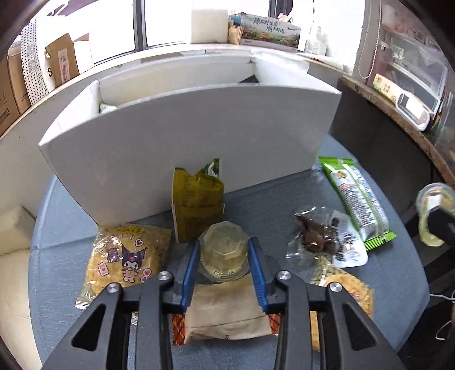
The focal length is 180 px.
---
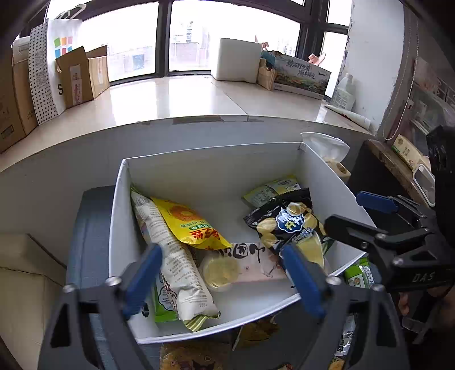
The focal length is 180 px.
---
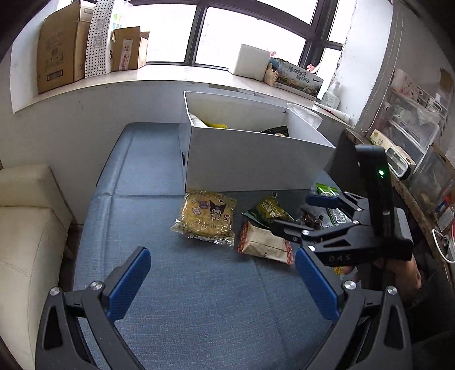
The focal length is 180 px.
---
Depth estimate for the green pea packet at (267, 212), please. 10.3 inches.
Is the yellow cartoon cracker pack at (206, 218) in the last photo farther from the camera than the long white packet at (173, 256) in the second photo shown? Yes.
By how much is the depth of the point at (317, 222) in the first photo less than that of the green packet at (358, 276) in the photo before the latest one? 2.0 inches.
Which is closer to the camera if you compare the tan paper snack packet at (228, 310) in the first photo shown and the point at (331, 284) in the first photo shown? The point at (331, 284) in the first photo shown.
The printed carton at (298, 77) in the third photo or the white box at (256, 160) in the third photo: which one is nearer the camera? The white box.
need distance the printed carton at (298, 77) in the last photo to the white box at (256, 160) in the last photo 30.2 inches.
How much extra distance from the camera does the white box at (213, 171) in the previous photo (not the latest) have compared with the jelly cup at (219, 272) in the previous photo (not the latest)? 1.8 inches.
